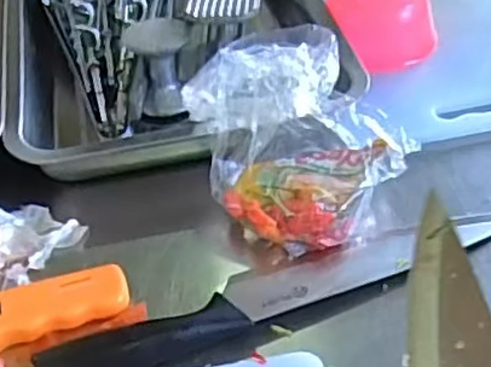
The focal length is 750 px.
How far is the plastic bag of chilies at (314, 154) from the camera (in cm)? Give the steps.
Edges: (223, 46), (364, 236)
True span ≈ 15.9 cm
Apparent span = √((364 - 223)² + (236 - 46)²) = 237 px
Distance from the camera = focal length · true span / apparent span = 750 · 15.9 / 237 = 50.3 cm
